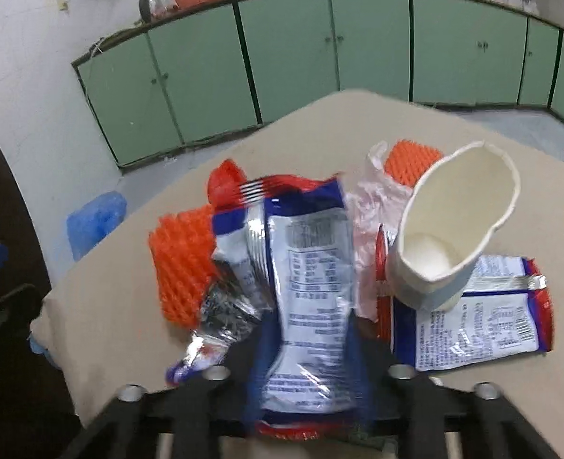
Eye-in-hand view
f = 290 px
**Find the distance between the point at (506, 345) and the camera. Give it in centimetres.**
13.0

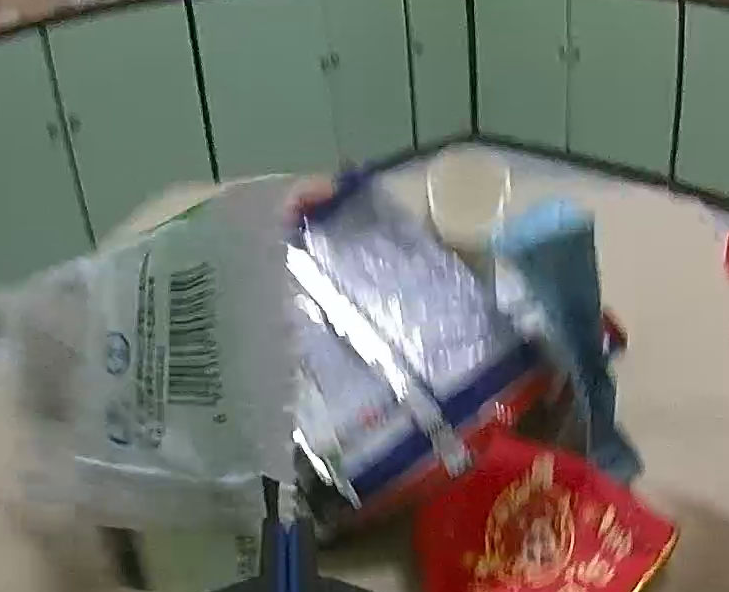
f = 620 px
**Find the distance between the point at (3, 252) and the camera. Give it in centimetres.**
141.2

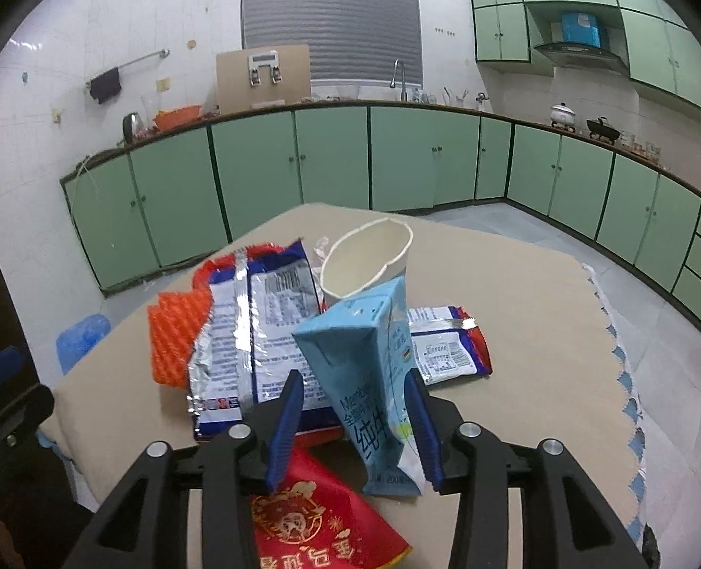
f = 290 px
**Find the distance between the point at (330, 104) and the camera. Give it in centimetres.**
136.5

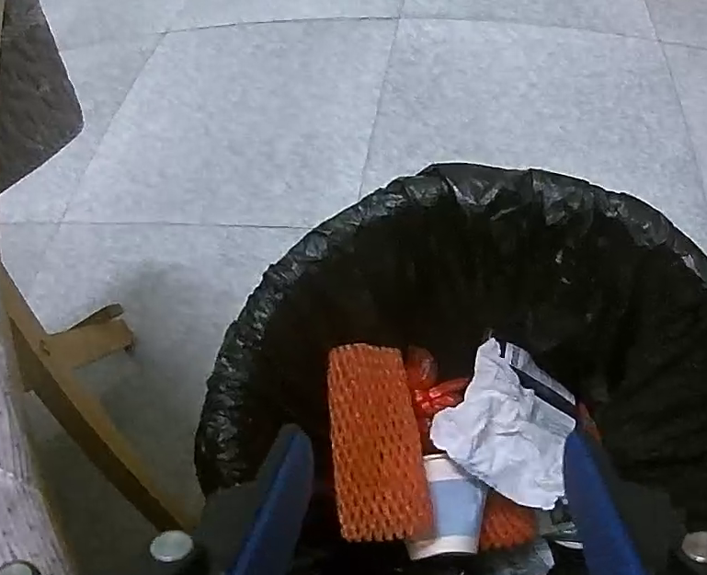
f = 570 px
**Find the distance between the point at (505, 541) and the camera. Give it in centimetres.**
39.2

